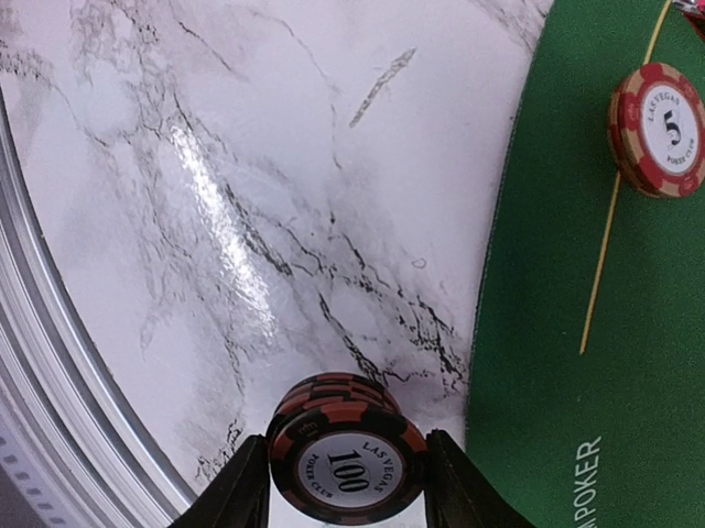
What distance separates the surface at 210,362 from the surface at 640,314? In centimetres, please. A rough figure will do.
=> 14
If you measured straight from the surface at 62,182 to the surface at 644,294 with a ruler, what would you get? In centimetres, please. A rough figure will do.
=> 20
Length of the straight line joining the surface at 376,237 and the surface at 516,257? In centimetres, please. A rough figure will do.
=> 4
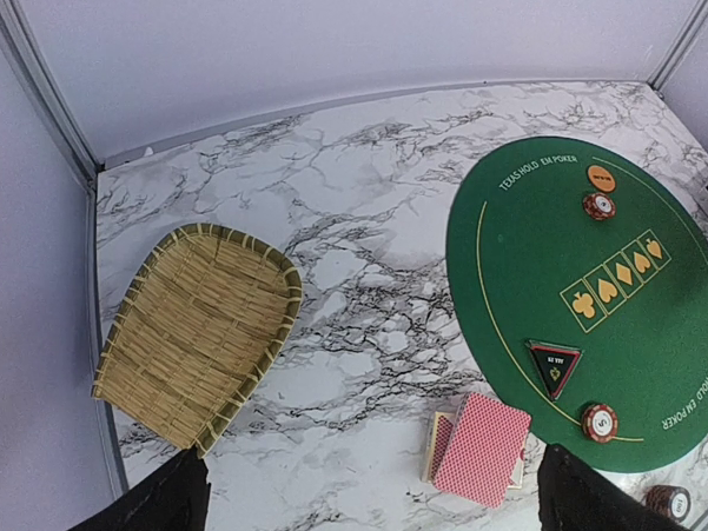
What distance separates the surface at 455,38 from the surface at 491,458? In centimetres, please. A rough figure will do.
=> 55
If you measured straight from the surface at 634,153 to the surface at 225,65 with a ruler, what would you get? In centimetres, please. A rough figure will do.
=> 66
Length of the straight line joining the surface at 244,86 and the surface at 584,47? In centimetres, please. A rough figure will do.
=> 62
